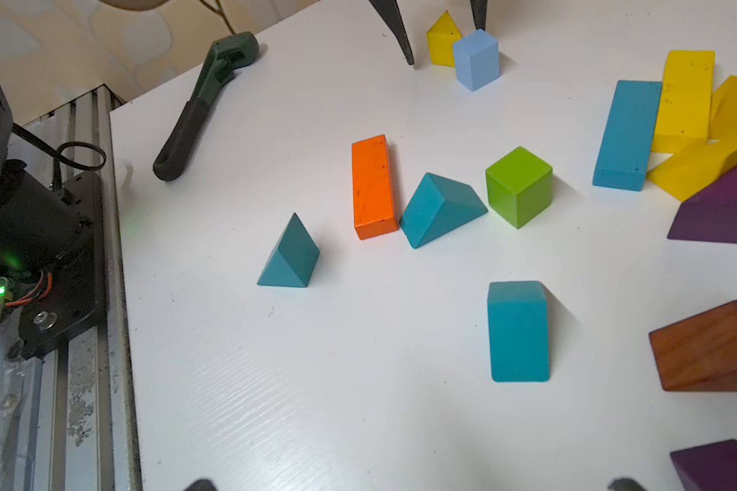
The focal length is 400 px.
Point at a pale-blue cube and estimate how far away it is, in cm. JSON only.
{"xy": [476, 60], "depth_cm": 33.8}
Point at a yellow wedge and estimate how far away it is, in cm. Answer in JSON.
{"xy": [441, 41], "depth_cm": 36.6}
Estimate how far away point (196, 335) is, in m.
0.276
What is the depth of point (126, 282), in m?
0.324
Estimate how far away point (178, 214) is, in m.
0.355
